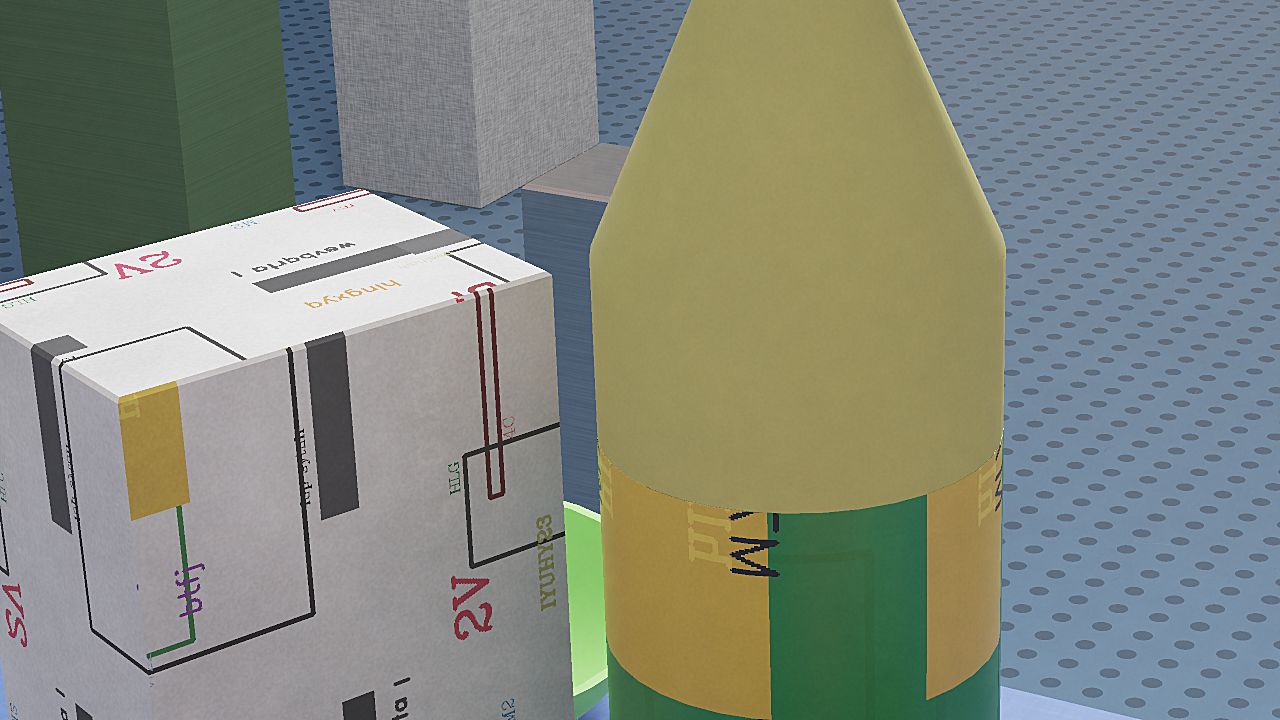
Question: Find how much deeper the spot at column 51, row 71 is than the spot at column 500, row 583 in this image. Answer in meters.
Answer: 2.351 m

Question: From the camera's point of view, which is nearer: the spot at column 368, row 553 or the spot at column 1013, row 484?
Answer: The spot at column 368, row 553

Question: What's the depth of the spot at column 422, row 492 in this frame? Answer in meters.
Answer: 0.527 m

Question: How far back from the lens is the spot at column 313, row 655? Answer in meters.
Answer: 0.523 m

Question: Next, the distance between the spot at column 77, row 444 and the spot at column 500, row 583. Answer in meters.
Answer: 0.089 m

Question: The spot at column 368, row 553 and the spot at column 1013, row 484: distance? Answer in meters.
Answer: 2.219 m

